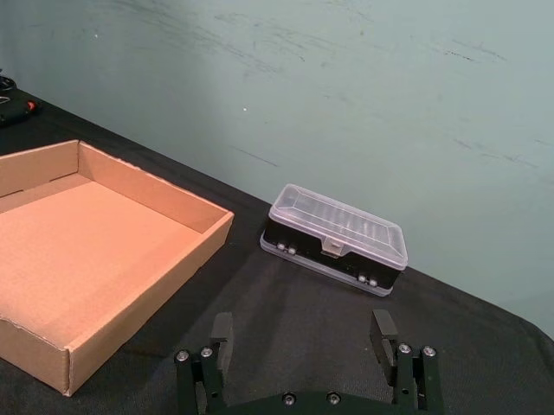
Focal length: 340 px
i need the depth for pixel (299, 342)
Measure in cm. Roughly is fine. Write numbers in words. twenty-eight centimetres
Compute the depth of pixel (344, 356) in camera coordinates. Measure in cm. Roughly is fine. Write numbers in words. twenty-nine centimetres
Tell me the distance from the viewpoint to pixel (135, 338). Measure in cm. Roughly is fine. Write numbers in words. twenty-four centimetres
